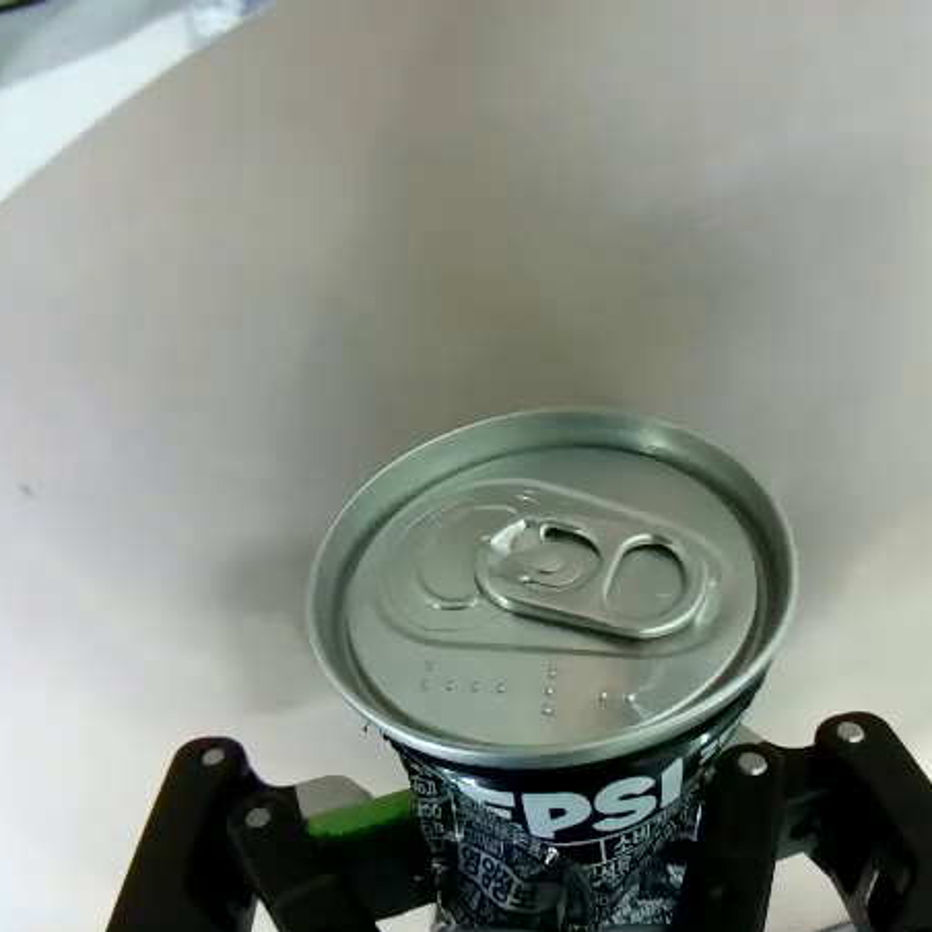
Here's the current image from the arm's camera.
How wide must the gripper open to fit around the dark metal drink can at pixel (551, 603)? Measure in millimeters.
59 millimeters

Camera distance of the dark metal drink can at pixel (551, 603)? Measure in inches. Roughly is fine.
4 inches

